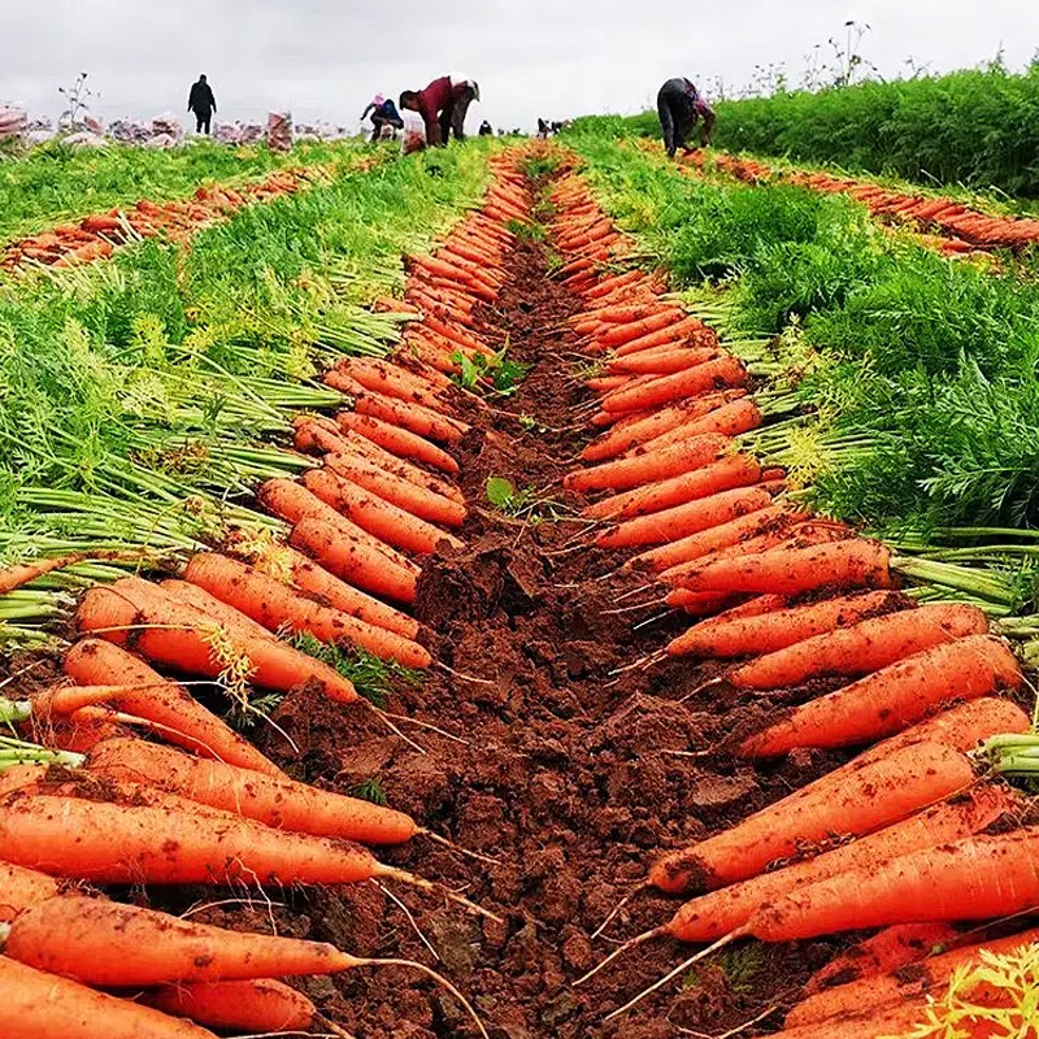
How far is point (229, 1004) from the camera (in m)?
1.900
